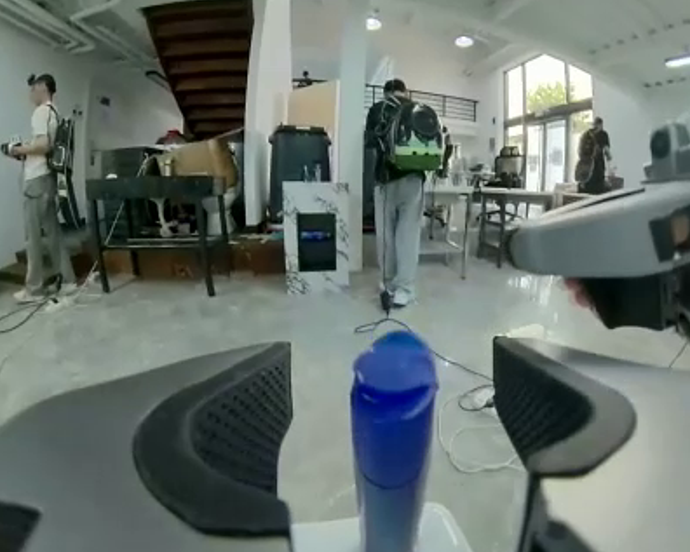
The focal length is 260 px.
* **depth to the spot at (x=323, y=329):** 1.55 m
* **depth reading for the spot at (x=333, y=216):** 1.81 m
* **the spot at (x=182, y=53) range from camera:** 2.19 m
* **camera range to the spot at (x=328, y=276):** 1.97 m
* **camera-to-spot at (x=356, y=347) distance:** 1.38 m
* **farther from camera (the spot at (x=286, y=140) vs the spot at (x=284, y=206)):** the spot at (x=286, y=140)
* **distance the spot at (x=182, y=53) to the spot at (x=284, y=206):** 2.55 m
* **range the spot at (x=356, y=347) to the spot at (x=286, y=140):** 1.87 m
